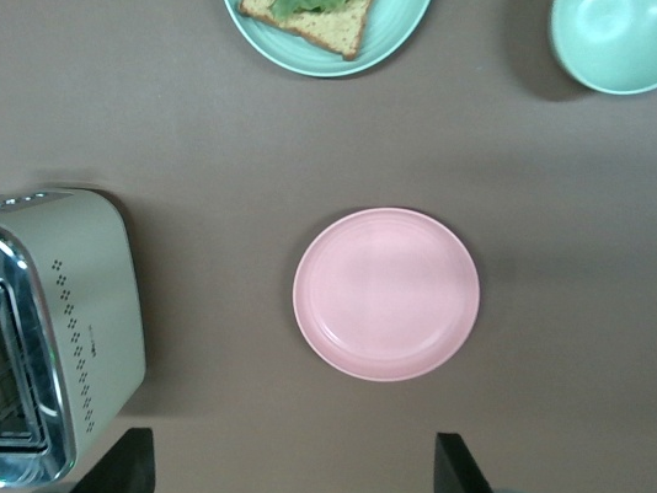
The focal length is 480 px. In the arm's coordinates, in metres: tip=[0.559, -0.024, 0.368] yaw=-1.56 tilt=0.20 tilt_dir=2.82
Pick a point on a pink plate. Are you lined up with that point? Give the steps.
Pink plate: pixel (385, 282)
Spot straight below the gripper: (336, 243)
Error right in the image: about 0.054 m
Error up in the image: about -0.046 m
Image right, in the arm's axes = (cos(yaw), sin(yaw)) = (cos(-1.56), sin(-1.56)) = (0.011, -1.000)
Image up, in the arm's axes = (-sin(yaw), cos(yaw)) = (1.000, 0.011)
Move = error right * image right + error up * image up = 0.054 * (0.011, -1.000) + (-0.046) * (1.000, 0.011) = (-0.045, -0.055) m
Target = tip + move = (0.559, -0.024) + (-0.045, -0.055) = (0.514, -0.079) m
Distance to move = sqrt((-0.045)^2 + (-0.055)^2) = 0.071 m
Lined up (within 0.02 m)? 0.071 >= 0.02, so no
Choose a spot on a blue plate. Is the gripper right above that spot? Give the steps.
Blue plate: pixel (401, 3)
Spot straight below the gripper: (336, 243)
Error right in the image: about 0.064 m
Error up in the image: about 0.228 m
Image right, in the arm's axes = (cos(yaw), sin(yaw)) = (cos(-1.56), sin(-1.56)) = (0.011, -1.000)
Image up, in the arm's axes = (-sin(yaw), cos(yaw)) = (1.000, 0.011)
Move = error right * image right + error up * image up = 0.064 * (0.011, -1.000) + 0.228 * (1.000, 0.011) = (0.229, -0.061) m
Target = tip + move = (0.559, -0.024) + (0.229, -0.061) = (0.788, -0.085) m
Distance to move = sqrt(0.229^2 + (-0.061)^2) = 0.237 m
Lined up (within 0.02 m)? 0.237 >= 0.02, so no
